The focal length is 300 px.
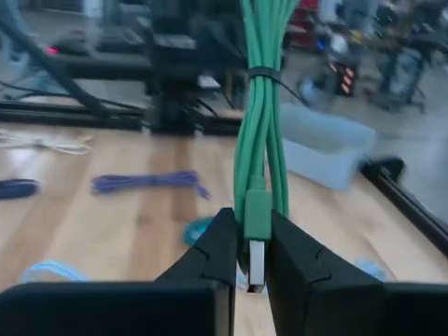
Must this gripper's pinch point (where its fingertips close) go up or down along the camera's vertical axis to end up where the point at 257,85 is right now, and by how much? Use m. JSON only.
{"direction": "up", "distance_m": 0.048}

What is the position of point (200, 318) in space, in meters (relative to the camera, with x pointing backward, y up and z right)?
(-0.037, -0.018, -0.003)

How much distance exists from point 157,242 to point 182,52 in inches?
9.29

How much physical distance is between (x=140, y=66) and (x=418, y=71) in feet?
16.323

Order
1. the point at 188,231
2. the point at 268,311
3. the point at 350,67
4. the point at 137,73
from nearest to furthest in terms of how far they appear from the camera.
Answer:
1. the point at 268,311
2. the point at 188,231
3. the point at 137,73
4. the point at 350,67

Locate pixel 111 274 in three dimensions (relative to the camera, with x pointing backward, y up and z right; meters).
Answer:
(-0.309, -0.109, -0.115)

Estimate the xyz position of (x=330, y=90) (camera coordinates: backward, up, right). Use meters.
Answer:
(-4.246, 1.080, 1.481)

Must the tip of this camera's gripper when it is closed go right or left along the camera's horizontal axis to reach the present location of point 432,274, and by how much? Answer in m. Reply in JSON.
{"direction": "right", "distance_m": 0.243}

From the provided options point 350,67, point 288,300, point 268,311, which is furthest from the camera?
point 350,67

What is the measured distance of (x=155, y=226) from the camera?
38.3 cm

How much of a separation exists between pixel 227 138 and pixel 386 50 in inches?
196.86

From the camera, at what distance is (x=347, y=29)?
4554mm

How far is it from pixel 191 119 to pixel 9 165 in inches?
13.18

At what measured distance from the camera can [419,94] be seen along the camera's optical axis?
508.0cm

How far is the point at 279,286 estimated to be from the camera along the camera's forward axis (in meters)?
0.078

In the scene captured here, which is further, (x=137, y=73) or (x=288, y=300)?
(x=137, y=73)

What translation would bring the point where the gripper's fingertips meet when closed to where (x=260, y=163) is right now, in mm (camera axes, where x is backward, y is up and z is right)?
(7, 21, 3)

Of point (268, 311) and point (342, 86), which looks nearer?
point (268, 311)

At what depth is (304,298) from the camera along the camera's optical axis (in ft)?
0.203

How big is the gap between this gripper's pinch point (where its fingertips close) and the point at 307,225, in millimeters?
337

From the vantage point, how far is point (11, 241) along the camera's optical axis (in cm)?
32.9

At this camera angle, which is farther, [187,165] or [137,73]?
[137,73]

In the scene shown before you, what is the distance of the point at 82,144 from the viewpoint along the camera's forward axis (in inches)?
21.58

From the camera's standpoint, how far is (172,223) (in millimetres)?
391

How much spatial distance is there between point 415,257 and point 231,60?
1.115 ft

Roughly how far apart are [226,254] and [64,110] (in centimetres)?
67.1

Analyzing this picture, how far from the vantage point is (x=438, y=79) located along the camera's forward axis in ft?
18.197
